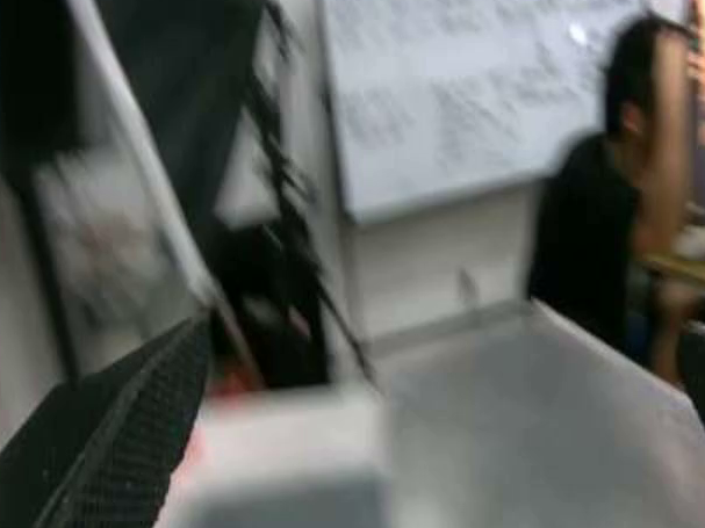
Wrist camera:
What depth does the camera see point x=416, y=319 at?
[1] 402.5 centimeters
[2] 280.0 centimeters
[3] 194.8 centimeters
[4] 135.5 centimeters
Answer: 2
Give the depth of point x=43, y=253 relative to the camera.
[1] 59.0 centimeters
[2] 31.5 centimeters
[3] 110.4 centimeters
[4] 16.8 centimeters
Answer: 3
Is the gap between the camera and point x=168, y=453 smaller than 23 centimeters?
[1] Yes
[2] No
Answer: 1
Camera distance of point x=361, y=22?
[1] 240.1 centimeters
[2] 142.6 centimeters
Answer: 1
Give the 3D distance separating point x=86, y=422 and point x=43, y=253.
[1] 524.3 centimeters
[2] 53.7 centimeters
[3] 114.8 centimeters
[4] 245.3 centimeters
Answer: 3
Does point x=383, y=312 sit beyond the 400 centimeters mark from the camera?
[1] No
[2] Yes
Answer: 1
